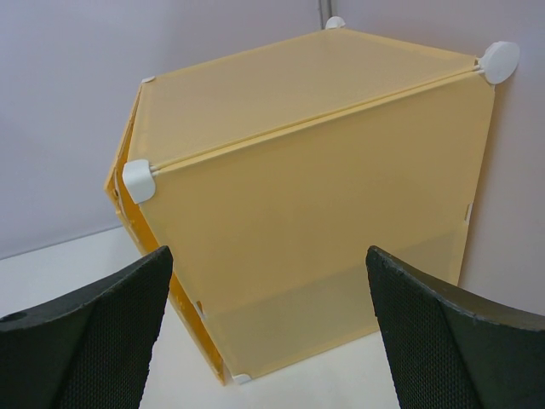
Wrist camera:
Measure the sideways offset of the white corner connector at 139,181 from the jaws. Use a full sentence.
Taken left-right from the claw, the white corner connector at 139,181 is located 10.3 centimetres to the left.
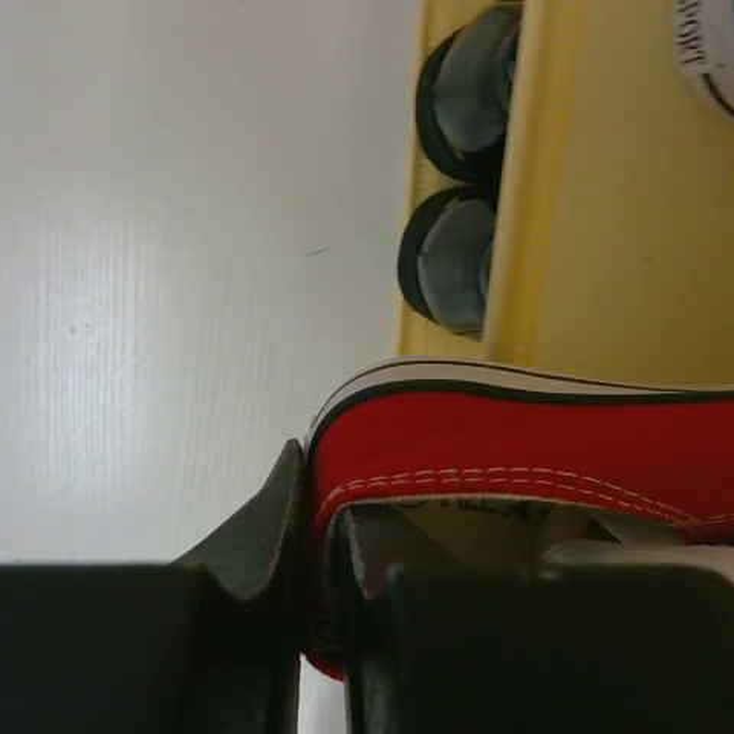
Measure the sideways offset of the red canvas sneaker at 519,465 from the jaws. Use a full sentence.
Taken left-right from the claw, the red canvas sneaker at 519,465 is located 3.6 centimetres to the right.
